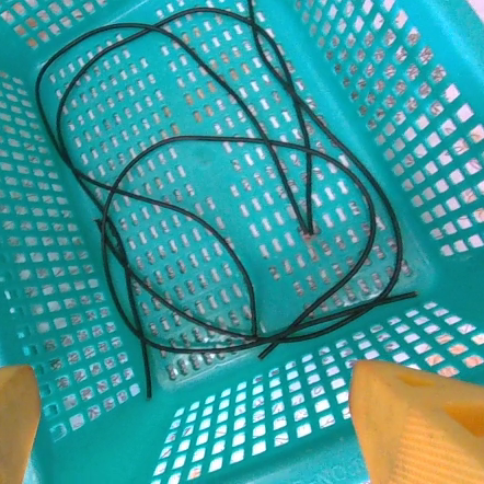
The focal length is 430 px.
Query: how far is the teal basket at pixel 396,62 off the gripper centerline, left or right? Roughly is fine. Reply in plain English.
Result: The left/right gap between the gripper fingers and the teal basket at pixel 396,62 measures 10 cm to the right.
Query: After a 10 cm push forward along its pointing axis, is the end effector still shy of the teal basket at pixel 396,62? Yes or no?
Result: yes
